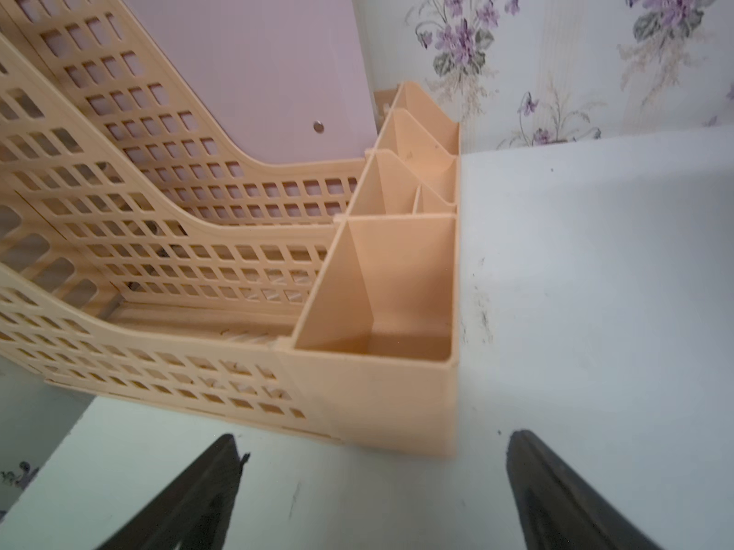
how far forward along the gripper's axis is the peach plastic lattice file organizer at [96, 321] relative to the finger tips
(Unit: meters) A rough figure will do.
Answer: 0.06 meters.
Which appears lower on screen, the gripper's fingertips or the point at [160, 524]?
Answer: The point at [160, 524].
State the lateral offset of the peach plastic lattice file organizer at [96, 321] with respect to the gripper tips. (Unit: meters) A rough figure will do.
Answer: Left by 0.14 meters.
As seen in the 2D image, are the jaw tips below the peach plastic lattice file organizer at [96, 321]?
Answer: Yes.
